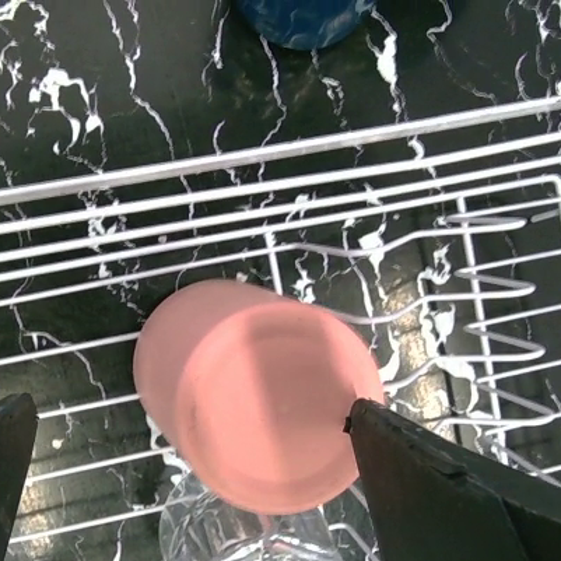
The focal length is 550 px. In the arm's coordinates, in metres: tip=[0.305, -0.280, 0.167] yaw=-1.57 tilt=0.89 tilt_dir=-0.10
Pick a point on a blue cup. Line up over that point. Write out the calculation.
Blue cup: pixel (294, 24)
Where the gripper would land: (195, 411)
Error right in the picture ≈ 0.064 m
Error up in the picture ≈ 0.187 m
Picture right, in the arm's axes = (cos(yaw), sin(yaw)) = (cos(-1.57), sin(-1.57)) = (0.001, -1.000)
Picture up, in the arm's axes = (-sin(yaw), cos(yaw)) = (1.000, 0.001)
Move = error right × picture right + error up × picture up = 0.064 × (0.001, -1.000) + 0.187 × (1.000, 0.001) = (0.187, -0.064) m
Target = tip + move = (0.305, -0.280) + (0.187, -0.064) = (0.492, -0.344) m
Distance to move = √(0.187² + (-0.064)²) = 0.198 m
Lined up already (within 0.02 m)? 0.198 ≥ 0.02, so no
